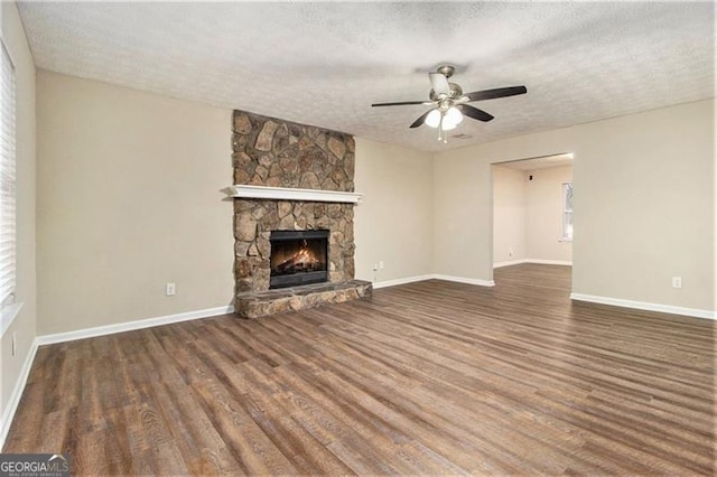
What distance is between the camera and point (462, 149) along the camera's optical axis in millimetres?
6625

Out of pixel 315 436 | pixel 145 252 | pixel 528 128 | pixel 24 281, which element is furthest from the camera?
pixel 528 128

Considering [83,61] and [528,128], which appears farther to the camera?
[528,128]

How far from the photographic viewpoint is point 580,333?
3584mm

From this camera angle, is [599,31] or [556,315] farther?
[556,315]

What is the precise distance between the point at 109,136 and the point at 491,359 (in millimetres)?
4243

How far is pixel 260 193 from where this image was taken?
4508 millimetres

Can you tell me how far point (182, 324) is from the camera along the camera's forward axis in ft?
13.0

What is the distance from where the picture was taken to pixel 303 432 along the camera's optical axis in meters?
1.89

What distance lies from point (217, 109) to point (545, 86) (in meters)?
3.73

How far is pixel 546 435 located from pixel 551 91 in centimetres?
344

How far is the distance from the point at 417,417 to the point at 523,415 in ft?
2.01

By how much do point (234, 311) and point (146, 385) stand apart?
6.67 feet

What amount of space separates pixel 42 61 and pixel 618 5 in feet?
14.9

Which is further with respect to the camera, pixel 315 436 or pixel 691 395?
pixel 691 395

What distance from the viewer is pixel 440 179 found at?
275 inches

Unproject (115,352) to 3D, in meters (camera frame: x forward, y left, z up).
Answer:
(3.10, 2.12, -1.00)

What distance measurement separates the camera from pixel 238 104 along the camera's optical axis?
13.9ft

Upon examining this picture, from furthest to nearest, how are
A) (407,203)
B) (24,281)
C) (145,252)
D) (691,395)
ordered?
(407,203)
(145,252)
(24,281)
(691,395)

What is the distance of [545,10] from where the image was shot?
235 cm

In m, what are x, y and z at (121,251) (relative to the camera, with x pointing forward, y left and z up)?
(3.72, 2.49, -0.14)

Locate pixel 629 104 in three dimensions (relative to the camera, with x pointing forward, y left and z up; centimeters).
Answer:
(423, -323, 160)

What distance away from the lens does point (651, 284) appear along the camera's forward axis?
178 inches
